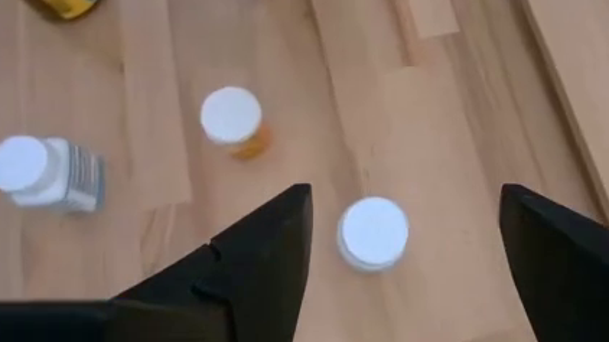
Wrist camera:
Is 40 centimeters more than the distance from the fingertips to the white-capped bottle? yes
